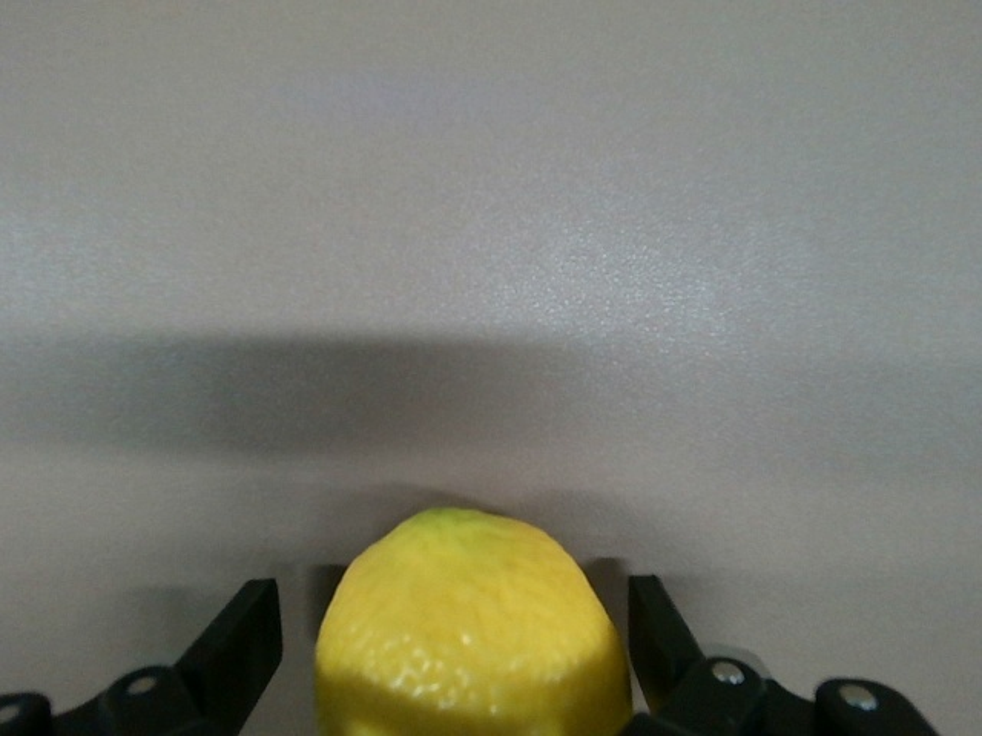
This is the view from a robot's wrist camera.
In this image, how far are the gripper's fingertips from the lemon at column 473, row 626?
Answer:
That's about 5.4cm.
